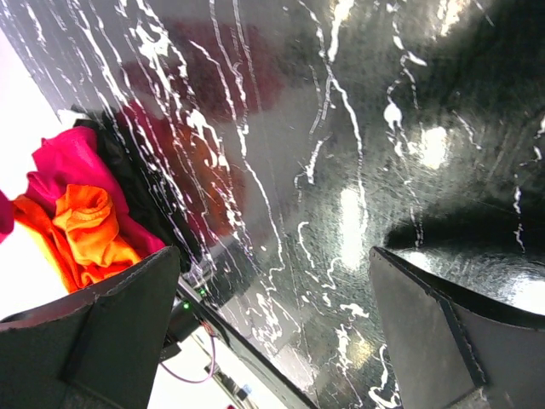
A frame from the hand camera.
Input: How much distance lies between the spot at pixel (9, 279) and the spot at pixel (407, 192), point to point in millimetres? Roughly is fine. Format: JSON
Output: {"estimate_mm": 849}
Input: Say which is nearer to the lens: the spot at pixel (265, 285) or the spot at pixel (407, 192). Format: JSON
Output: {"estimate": "spot at pixel (407, 192)"}
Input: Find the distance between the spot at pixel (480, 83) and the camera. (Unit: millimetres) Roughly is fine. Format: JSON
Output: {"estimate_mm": 85}
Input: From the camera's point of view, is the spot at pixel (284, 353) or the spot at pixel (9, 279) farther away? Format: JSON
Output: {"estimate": "spot at pixel (9, 279)"}
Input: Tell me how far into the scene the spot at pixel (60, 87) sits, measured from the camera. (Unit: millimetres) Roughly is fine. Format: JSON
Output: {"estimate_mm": 448}
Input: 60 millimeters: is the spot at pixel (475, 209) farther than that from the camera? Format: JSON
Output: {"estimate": true}
